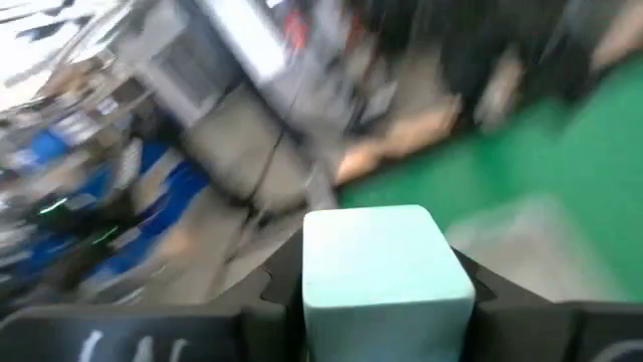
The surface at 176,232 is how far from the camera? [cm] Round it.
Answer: 346 cm
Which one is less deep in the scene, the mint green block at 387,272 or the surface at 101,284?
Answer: The mint green block at 387,272
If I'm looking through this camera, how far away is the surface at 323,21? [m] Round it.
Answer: 2.33 m
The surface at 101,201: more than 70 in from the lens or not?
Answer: Yes
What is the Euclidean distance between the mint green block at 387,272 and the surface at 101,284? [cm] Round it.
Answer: 341 cm
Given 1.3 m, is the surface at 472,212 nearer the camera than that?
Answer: Yes
